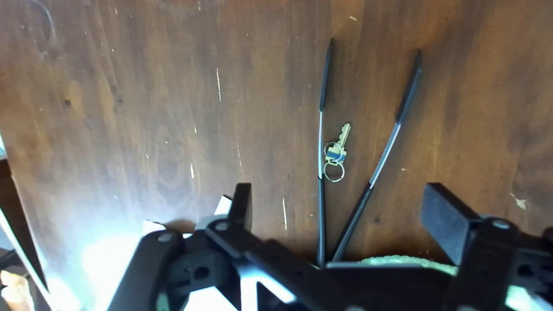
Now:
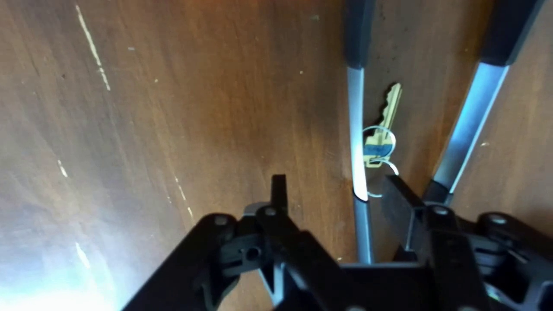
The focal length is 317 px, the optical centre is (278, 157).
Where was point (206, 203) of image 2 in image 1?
[247, 161]
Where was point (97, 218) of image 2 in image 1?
[202, 155]
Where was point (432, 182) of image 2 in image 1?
[368, 183]
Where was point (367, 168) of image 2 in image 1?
[329, 164]
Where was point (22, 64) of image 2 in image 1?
[193, 85]
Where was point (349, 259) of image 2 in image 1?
[317, 217]
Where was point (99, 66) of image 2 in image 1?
[219, 91]
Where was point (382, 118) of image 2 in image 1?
[339, 139]
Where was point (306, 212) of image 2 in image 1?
[296, 181]
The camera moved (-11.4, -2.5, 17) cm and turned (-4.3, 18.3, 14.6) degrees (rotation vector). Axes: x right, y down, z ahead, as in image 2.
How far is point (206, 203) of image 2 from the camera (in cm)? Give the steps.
Same point in image 1: (247, 161)
Lens distortion: small
Without the rotation = (247, 161) rotated by (4.3, -18.3, -14.6) degrees = (138, 159)
Parallax in x = 138 - 206 = -68 px
Pixels from centre = 138 - 278 = -140 px
Depth = (focal length * move right - pixels from centre * move ahead) / parallax = (317 * (-11.4) - (-140) * 17) / (-68) = (-3613.8 - (-2380)) / (-68) = -1233.8 / (-68) = 18.1 cm
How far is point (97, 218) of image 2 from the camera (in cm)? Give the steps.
Same point in image 1: (202, 155)
Lens distortion: small
Without the rotation = (202, 155) rotated by (4.3, -18.3, -14.6) degrees = (82, 165)
Parallax in y = 165 - 218 = -53 px
Pixels from centre = 165 - 157 = 8 px
Depth = (focal length * move down - pixels from centre * move ahead) / parallax = (317 * (-2.5) - 8 * 17) / (-53) = (-792.5 - 136) / (-53) = -928.5 / (-53) = 17.5 cm
